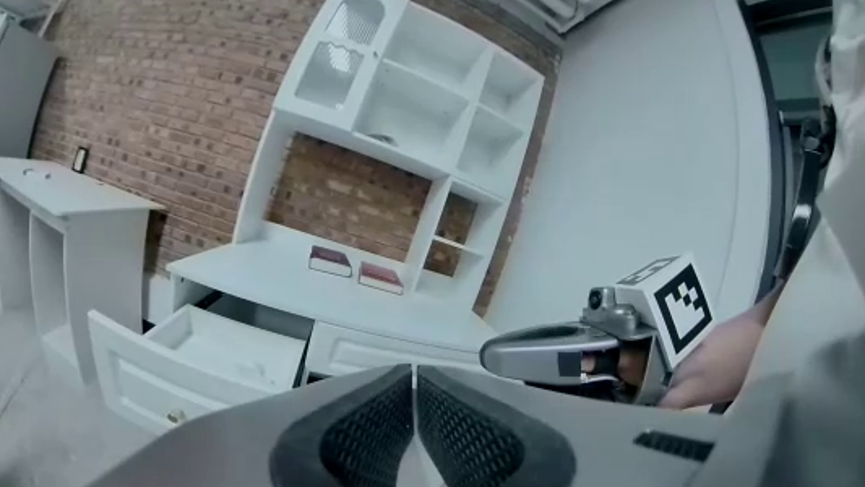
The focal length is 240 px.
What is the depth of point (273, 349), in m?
0.58
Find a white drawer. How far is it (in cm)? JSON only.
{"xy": [335, 351], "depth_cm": 57.5}
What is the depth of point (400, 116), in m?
1.09
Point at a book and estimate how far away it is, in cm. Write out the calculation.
Pixel: (323, 260)
Endpoints: (311, 256), (350, 265)
Apparent span = √((350 - 311)² + (265 - 256)²) = 40 px
Physical span ≈ 15.0 cm
Depth = focal length × physical span / apparent span = 240 × 15.0 / 40 = 90.0 cm
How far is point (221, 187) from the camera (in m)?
1.00
